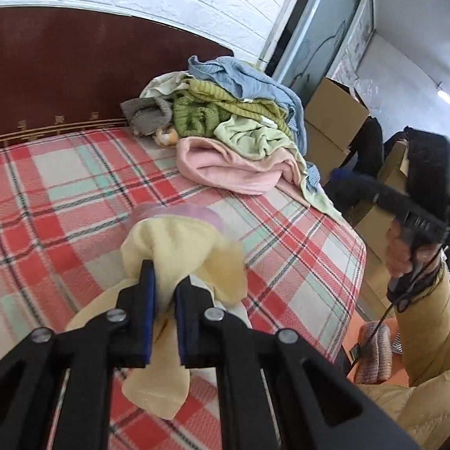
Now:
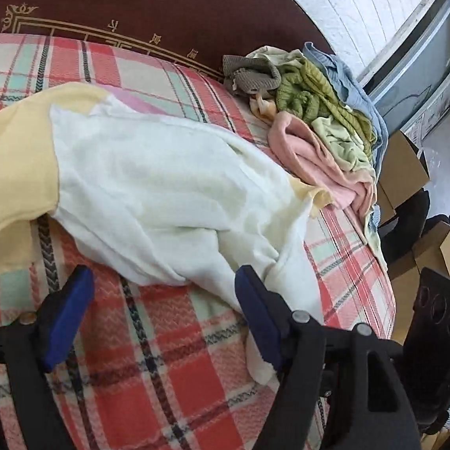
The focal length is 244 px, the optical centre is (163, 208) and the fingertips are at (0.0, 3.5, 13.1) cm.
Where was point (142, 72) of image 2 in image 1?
[57, 162]
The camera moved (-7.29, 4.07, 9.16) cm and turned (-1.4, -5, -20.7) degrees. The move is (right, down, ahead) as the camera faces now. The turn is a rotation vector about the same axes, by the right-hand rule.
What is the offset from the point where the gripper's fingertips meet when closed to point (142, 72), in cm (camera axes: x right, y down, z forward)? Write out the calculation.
In image 1: (57, 162)
Lens distortion: too large to triangulate
Estimated depth ≈ 27.5 cm
Right of the camera ≈ -2.6 cm
Down from the camera ≈ -17.3 cm
From the fingertips = (right, down, depth) − fingertips = (-2.6, -17.3, 27.5) − (0.0, 3.5, 13.1) = (-2.6, -20.8, 14.4) cm
Between the fingers? no
